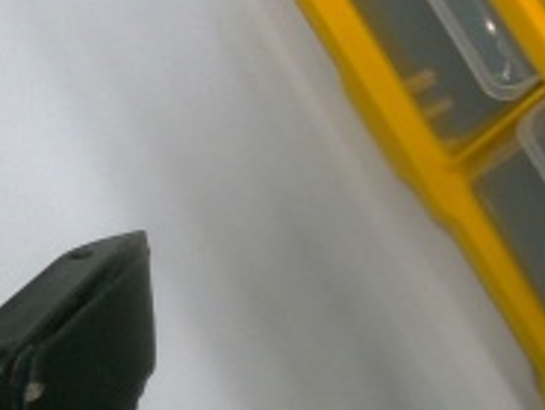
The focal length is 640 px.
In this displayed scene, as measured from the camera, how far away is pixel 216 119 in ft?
0.96

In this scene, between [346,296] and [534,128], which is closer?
[534,128]

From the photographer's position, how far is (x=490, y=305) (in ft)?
0.94

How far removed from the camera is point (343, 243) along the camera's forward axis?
284 mm

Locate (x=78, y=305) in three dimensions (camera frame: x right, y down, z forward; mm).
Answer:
(-23, 12, 80)

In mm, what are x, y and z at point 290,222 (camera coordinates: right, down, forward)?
(8, 8, 284)

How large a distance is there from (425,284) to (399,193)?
0.04 meters

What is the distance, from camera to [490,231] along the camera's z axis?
26.9 centimetres

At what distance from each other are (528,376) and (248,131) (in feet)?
0.56

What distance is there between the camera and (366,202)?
291 millimetres

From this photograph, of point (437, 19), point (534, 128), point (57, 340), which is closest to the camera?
point (57, 340)

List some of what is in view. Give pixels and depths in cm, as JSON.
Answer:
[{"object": "cabinet", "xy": [422, 166], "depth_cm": 27.6}]

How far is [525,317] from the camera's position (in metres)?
0.26

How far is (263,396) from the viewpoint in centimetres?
26.3

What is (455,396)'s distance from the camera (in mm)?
272

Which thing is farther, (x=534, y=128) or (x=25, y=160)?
(x=25, y=160)

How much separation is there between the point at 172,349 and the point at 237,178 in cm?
7.8

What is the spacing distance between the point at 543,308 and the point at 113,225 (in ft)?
0.60
